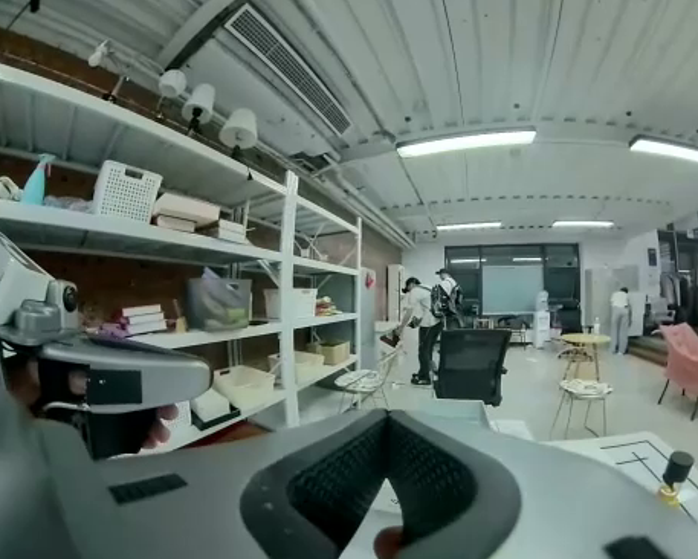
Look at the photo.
The spot at pixel (396, 316) further away than the spot at pixel (381, 171)?
yes
how far apart the spot at pixel (474, 151) and the spot at pixel (396, 316)
Measure in metres. Answer in a sentence.
The Euclidean distance from the spot at pixel (474, 151) to the spot at pixel (396, 316) measures 3.49 m.
Is the spot at pixel (303, 281) out past 6 m from the camera?
no
What's the range from the camera to the spot at pixel (370, 399) (metres)? Answer in a sentence.
Judging by eye, the spot at pixel (370, 399) is 2.47 m from the camera.
